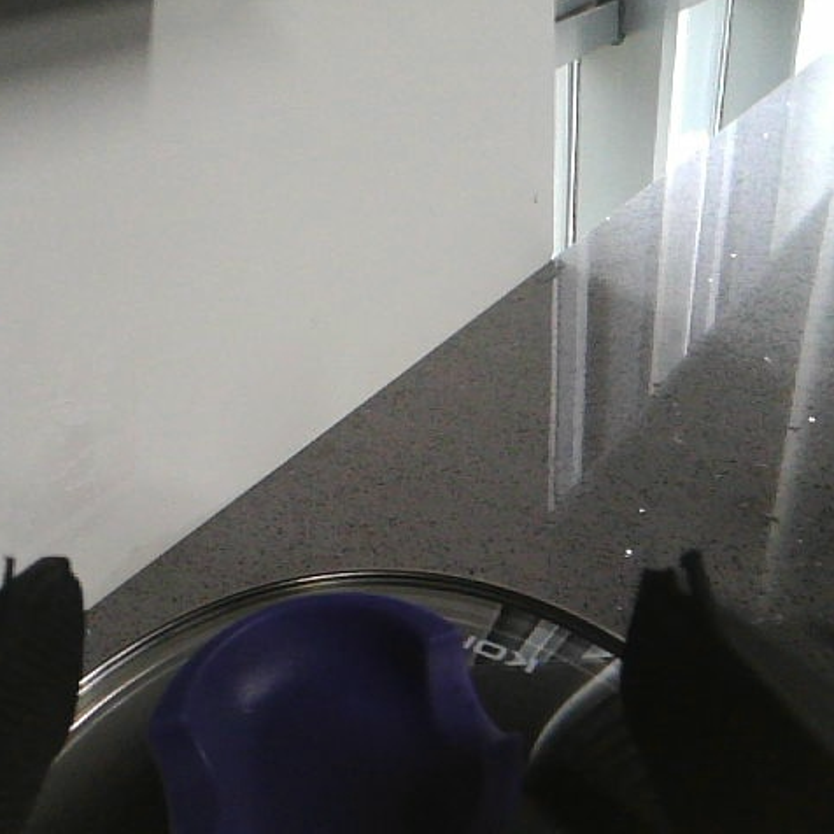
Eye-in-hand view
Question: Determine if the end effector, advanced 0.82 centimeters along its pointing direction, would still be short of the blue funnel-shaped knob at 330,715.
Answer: Yes

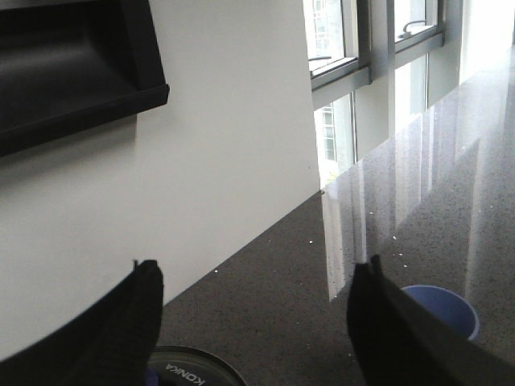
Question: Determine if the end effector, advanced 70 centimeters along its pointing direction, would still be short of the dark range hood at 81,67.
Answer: No

